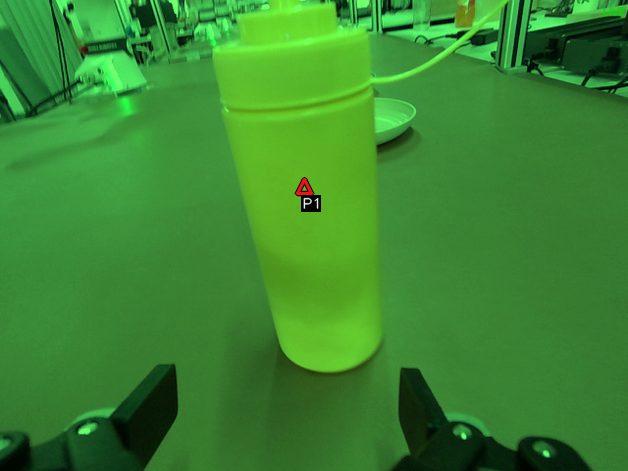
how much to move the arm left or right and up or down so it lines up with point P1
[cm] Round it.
Right 1 cm, up 8 cm.
